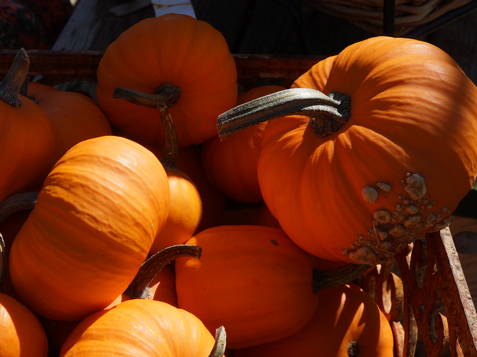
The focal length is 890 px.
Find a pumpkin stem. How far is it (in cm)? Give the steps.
Position in the image: (287, 106)
Edge pixels: (218, 117), (350, 106)
Size in pixels = √((350 − 218)² + (117 − 106)²) = 132 px
Physical size ≈ 6.5 cm
Distance from the camera = focal length × physical size ÷ size in pixels = 890 × 6.5 ÷ 132 = 43.8 cm
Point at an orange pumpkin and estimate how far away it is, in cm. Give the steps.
Position in the image: (368, 147)
Edge pixels: (267, 206), (475, 89)
Size in pixels = √((475 − 267)² + (206 − 89)²) = 239 px
Physical size ≈ 11.6 cm
Distance from the camera = focal length × physical size ÷ size in pixels = 890 × 11.6 ÷ 239 = 43.2 cm
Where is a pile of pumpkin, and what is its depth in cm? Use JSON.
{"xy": [131, 290], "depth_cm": 47.0}
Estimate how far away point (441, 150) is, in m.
0.419
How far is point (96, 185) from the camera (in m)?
0.427
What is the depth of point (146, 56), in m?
0.512
